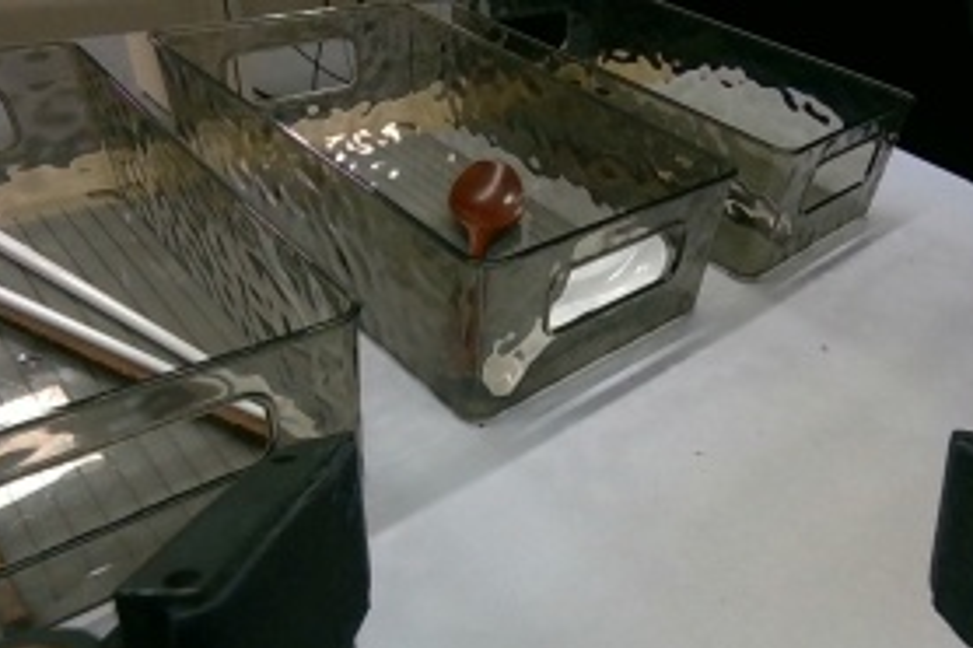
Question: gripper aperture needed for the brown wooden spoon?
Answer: The brown wooden spoon: about 0.040 m.

